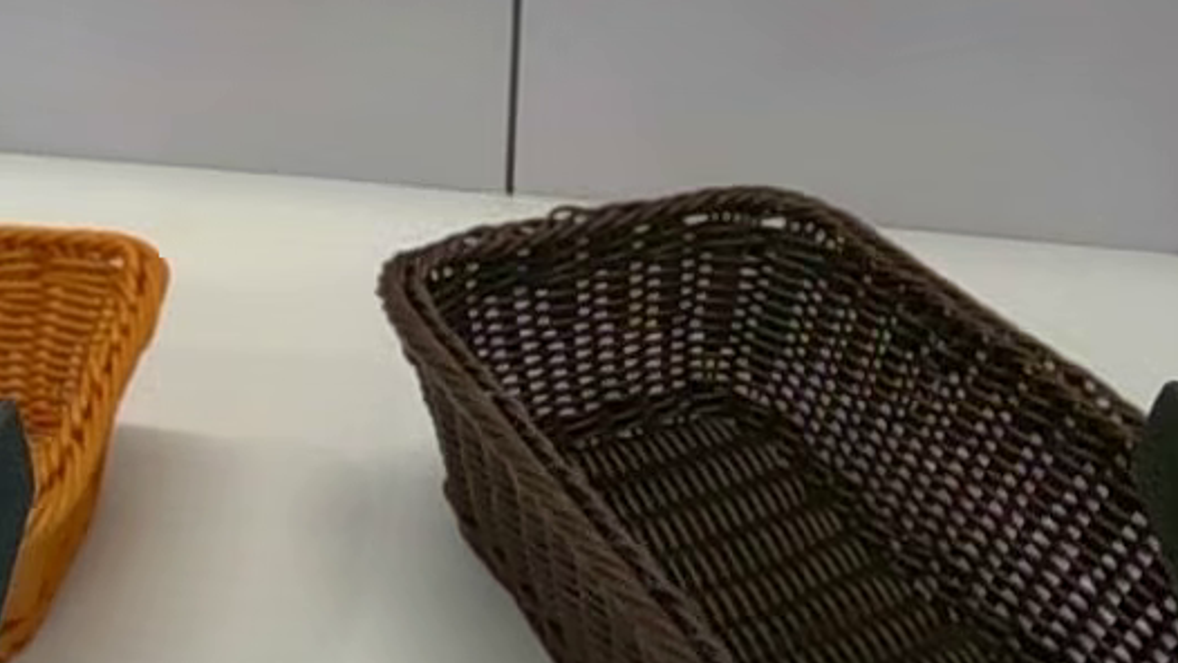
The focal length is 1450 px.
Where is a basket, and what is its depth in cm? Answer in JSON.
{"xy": [798, 509], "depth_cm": 53.0}
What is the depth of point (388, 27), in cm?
69.8
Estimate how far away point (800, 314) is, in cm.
55.4
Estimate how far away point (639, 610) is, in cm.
38.7
